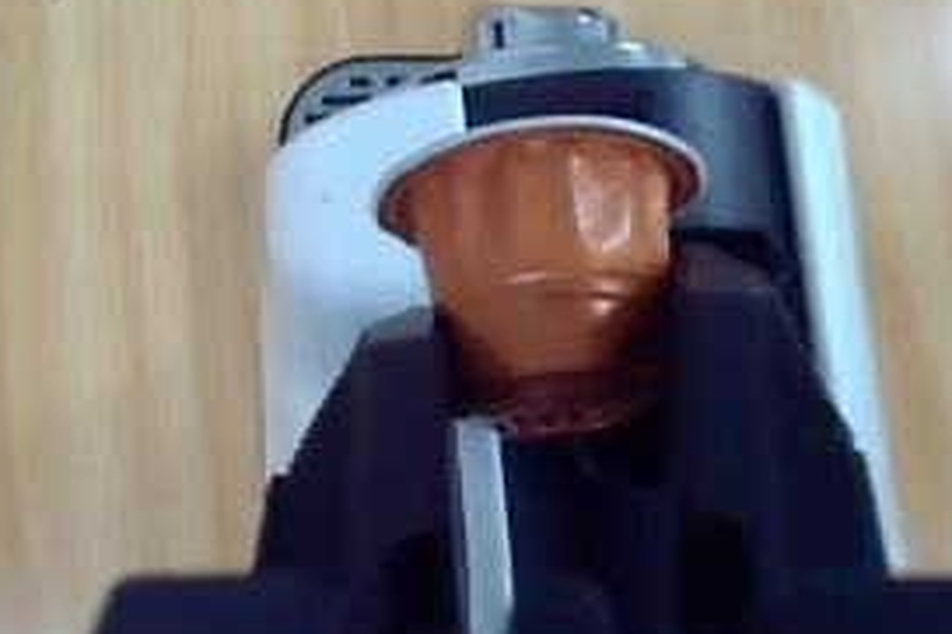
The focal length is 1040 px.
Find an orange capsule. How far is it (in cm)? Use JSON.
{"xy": [537, 236], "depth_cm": 10.4}
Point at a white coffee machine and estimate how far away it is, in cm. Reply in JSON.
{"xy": [327, 292], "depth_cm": 15.4}
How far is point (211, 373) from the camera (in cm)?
33.7
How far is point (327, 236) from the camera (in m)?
0.154
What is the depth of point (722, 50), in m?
0.399
